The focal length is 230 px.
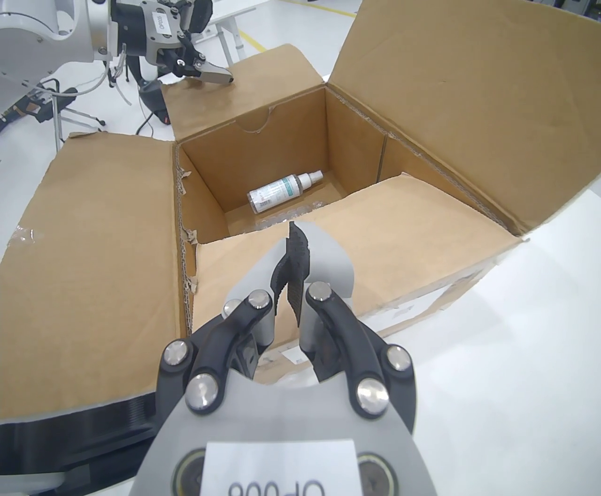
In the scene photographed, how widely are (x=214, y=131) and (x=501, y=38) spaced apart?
303mm

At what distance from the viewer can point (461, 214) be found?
0.170 m

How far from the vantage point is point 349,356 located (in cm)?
6.6

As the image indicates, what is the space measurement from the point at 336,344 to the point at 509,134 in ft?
0.592

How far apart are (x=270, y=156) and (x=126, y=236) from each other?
24.7cm

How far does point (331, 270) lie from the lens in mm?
95

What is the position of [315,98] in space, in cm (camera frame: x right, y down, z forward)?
(3.5, -20.2, 31.4)

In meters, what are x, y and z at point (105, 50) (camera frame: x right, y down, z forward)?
(-0.216, -0.223, 0.240)

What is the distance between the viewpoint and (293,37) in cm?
278.0

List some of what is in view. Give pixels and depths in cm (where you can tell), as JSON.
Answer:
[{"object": "box", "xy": [351, 127], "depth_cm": 29.3}, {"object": "clear bottle", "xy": [275, 193]}]

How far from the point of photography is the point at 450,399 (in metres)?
0.220

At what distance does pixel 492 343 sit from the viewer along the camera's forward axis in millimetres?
237

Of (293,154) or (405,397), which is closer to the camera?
(405,397)

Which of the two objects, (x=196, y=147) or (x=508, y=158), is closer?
(x=508, y=158)

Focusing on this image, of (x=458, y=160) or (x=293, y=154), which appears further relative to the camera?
(x=293, y=154)

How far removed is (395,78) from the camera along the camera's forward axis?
21.2 centimetres

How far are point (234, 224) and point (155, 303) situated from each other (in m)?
0.265

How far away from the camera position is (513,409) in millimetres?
201
